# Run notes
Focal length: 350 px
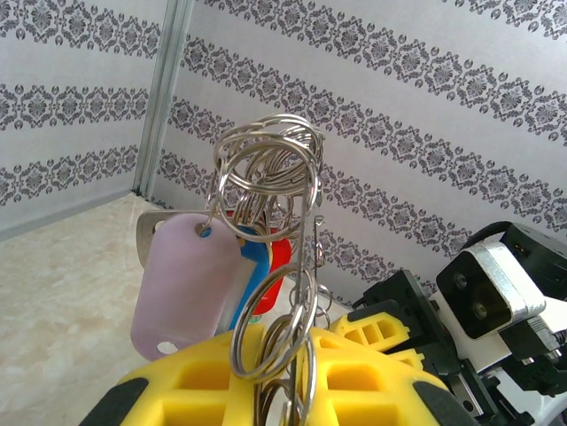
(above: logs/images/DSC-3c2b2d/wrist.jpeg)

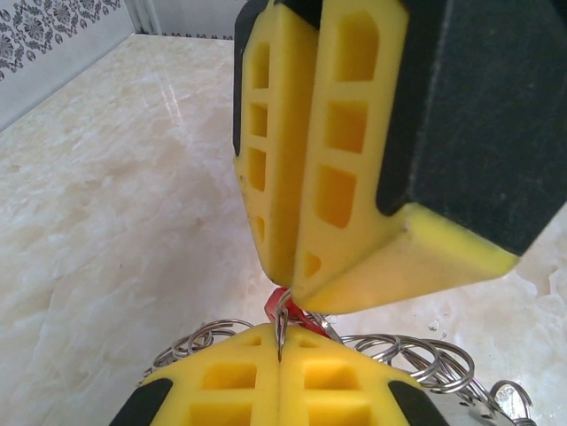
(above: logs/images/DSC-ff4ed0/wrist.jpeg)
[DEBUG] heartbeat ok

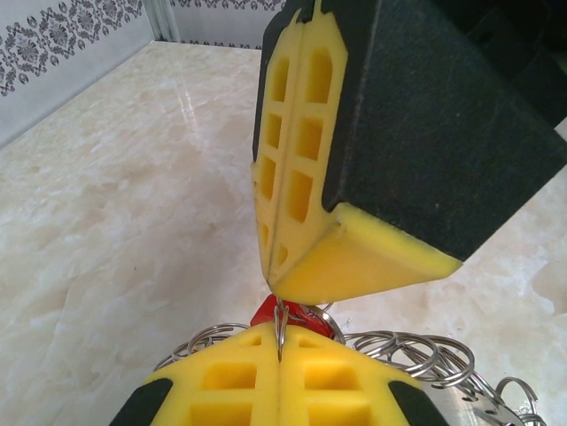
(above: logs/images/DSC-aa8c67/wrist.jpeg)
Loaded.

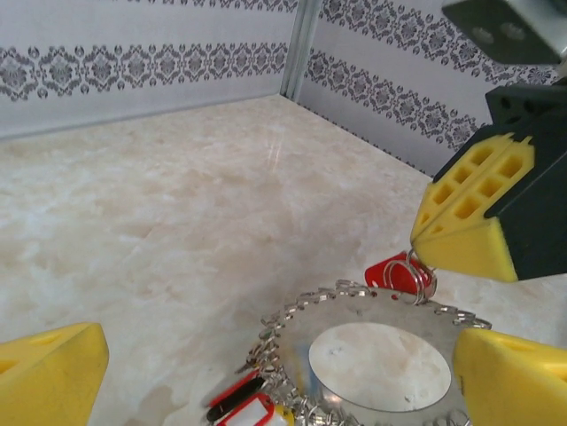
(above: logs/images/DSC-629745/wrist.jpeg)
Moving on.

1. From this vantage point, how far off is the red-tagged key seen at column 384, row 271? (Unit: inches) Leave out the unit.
7.3
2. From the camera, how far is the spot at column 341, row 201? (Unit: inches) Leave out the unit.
20.6
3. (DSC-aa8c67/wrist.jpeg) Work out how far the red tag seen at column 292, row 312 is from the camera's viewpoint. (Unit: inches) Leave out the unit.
3.9
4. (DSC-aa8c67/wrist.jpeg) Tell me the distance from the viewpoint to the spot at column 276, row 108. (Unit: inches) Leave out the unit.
3.3
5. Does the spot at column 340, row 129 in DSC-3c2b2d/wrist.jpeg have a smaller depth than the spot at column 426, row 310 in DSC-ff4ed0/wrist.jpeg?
No
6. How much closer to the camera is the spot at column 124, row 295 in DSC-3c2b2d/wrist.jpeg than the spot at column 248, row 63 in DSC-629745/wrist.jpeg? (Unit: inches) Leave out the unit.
8.2
